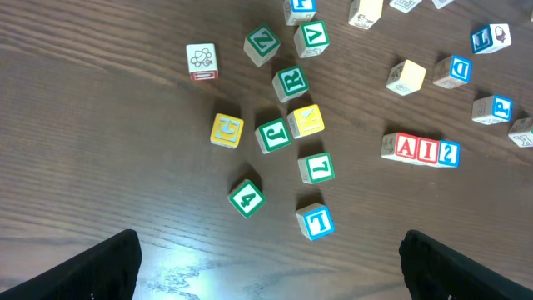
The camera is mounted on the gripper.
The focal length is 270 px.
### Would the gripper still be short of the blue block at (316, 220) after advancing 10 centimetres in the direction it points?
Yes.

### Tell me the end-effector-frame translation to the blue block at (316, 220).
Right: 5.3 centimetres, down: 12.8 centimetres, forward: 16.3 centimetres.

